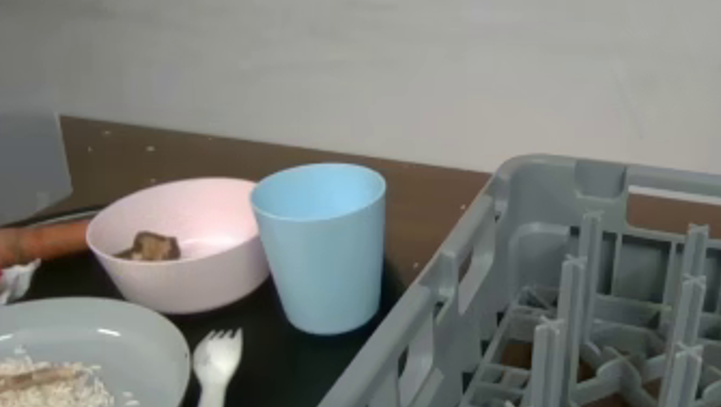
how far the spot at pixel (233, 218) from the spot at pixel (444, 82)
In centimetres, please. 24.4 centimetres.
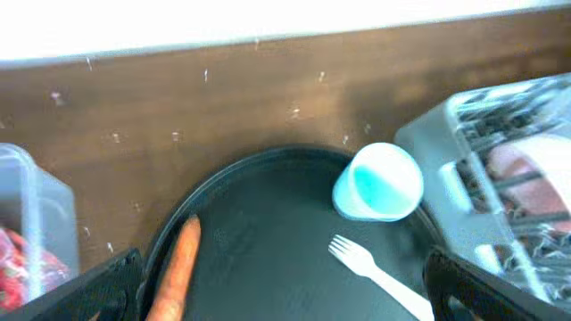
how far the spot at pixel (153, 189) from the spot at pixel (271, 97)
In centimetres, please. 19.2 centimetres.
